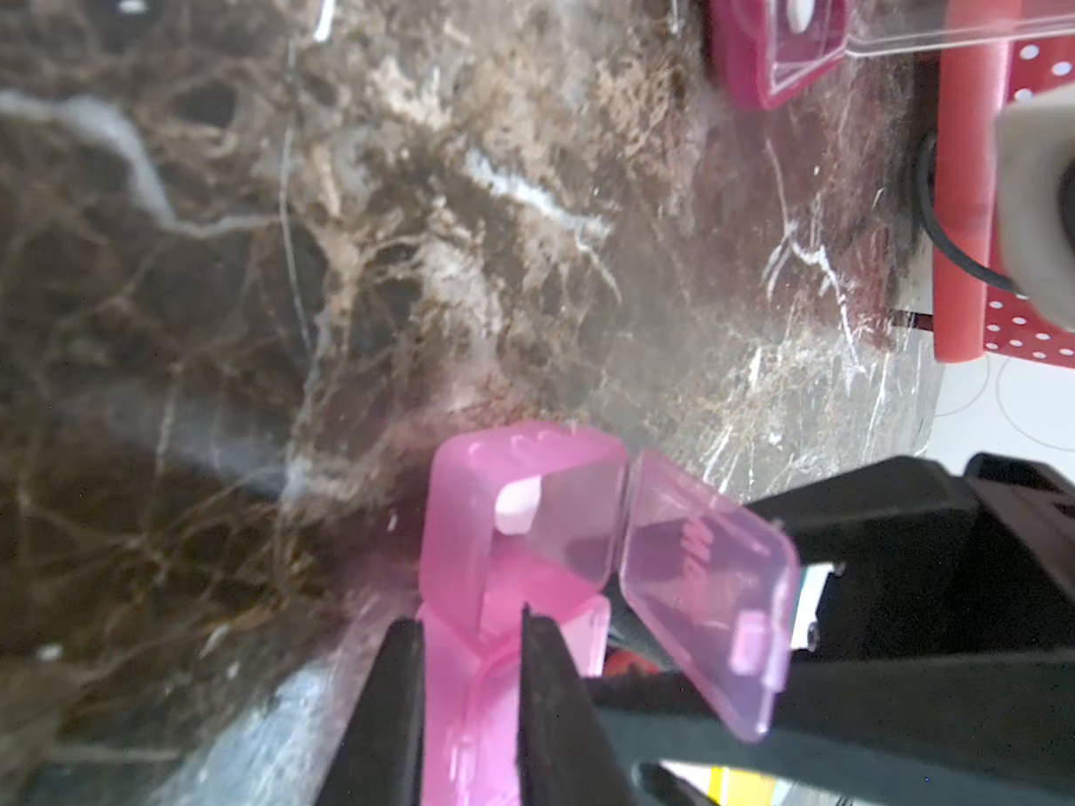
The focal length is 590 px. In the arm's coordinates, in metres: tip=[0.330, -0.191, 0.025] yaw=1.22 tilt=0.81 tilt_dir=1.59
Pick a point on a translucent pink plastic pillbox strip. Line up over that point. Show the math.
Translucent pink plastic pillbox strip: pixel (480, 520)
Going straight down, the gripper lands at: (467, 653)
Gap right in the image ≈ 0.003 m
Gap up in the image ≈ 0.020 m
Image right, in the arm's axes = (cos(yaw), sin(yaw)) = (cos(1.22), sin(1.22)) = (0.344, 0.939)
Image up, in the arm's axes = (-sin(yaw), cos(yaw)) = (-0.939, 0.344)
Move = gap right × image right + gap up × image up = 0.003 × (0.344, 0.939) + 0.020 × (-0.939, 0.344) = (-0.018, 0.010) m
New position = tip + move = (0.330, -0.191) + (-0.018, 0.010) = (0.312, -0.181) m
Distance to move = √((-0.018)² + 0.010²) = 0.021 m
Lined up before the move (within 0.02 m)? 0.021 ≥ 0.02, so no
